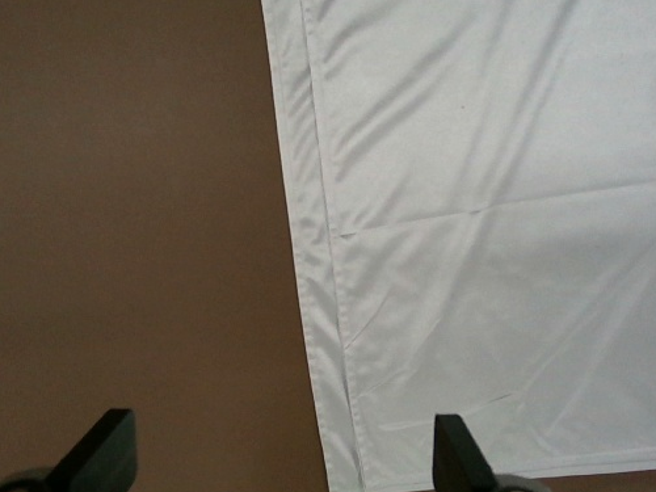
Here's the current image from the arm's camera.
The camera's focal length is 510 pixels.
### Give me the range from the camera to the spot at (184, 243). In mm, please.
579 millimetres

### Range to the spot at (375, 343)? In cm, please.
60.8 centimetres

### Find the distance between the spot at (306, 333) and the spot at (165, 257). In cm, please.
18.6 centimetres

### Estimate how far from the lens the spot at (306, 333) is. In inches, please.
23.7 inches

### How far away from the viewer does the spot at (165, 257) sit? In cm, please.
58.1 centimetres

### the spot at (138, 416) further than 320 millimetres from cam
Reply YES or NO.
YES

